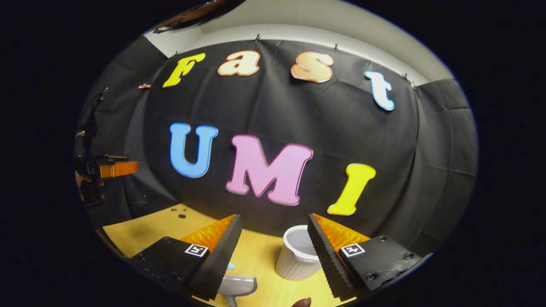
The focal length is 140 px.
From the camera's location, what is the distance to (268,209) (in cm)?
62.7

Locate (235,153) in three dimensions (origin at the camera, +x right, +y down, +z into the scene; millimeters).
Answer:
(-171, -16, 596)

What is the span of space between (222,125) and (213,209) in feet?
1.631

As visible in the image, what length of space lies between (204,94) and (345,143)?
67.8cm

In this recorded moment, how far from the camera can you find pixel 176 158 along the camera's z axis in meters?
0.543

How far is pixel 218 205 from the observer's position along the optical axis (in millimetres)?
631

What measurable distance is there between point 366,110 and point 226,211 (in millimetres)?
885

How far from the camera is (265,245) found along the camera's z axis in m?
0.575

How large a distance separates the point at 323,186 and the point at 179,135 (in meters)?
0.712

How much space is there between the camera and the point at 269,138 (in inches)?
22.04

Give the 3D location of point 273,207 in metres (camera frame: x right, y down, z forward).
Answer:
(-0.003, 0.275, 0.620)

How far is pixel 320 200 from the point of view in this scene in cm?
57.4

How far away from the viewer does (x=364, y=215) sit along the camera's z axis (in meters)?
0.556

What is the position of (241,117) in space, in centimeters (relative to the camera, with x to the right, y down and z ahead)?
(-14.0, -19.7, 56.1)

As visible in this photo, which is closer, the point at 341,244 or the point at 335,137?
the point at 341,244

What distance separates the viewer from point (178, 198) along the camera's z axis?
2.114ft

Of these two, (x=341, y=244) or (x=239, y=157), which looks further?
(x=239, y=157)

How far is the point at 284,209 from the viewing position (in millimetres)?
614

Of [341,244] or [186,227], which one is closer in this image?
[341,244]

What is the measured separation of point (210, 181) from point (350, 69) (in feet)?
3.037

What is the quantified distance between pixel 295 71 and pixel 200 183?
75.6 cm
